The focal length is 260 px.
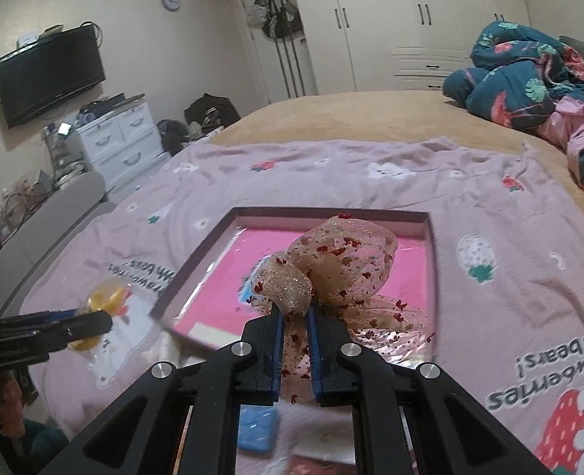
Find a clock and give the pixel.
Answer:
(170, 1)

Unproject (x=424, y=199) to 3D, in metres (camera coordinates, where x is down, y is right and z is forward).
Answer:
(-0.062, 0.215, 0.375)

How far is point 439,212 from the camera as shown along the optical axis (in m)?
0.34

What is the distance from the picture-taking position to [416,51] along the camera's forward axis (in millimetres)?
1714

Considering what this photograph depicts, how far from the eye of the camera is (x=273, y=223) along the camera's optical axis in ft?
1.32

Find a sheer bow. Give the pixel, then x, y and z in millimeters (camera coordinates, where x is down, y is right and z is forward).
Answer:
(338,270), at (16, 22, 121)

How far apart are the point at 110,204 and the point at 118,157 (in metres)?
0.30

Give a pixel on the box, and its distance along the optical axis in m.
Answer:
(429, 253), 0.272 m

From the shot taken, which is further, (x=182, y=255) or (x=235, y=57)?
(x=235, y=57)

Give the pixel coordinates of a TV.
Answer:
(49, 77)

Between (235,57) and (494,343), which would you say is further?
(235,57)

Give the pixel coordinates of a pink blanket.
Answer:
[486,220]

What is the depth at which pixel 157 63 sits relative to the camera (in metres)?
1.65

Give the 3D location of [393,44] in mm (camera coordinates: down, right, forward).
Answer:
(-1785, 939, 1751)

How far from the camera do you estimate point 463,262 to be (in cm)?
25.8

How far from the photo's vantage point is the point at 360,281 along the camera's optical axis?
12.1 cm

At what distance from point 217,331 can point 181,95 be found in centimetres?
243.4

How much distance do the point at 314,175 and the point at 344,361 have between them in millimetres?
459

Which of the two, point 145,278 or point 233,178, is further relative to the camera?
point 233,178

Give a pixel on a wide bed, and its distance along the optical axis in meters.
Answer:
(338,111), 1.020 meters

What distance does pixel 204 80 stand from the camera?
2219 millimetres

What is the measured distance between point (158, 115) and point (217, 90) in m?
0.90

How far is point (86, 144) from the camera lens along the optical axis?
99.1 cm
